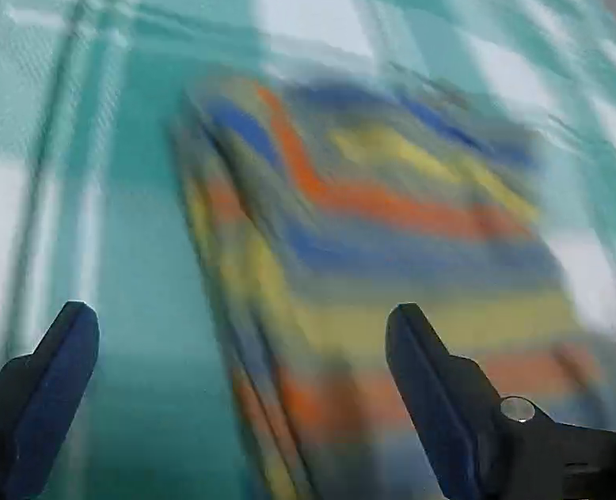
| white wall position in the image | White wall not found |
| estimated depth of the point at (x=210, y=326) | 0.146 m |
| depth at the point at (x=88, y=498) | 0.107 m |
